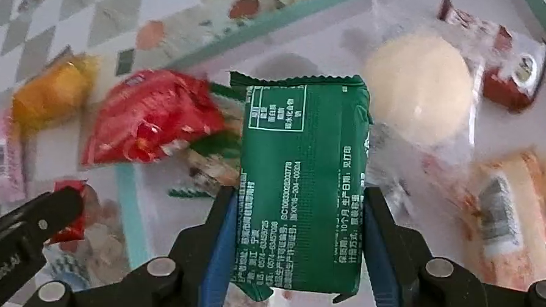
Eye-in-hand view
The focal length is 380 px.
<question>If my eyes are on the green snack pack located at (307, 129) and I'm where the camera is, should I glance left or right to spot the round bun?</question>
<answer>right</answer>
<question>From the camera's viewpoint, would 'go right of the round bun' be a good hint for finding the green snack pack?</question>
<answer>no</answer>
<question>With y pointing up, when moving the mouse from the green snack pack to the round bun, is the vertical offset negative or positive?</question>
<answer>positive</answer>
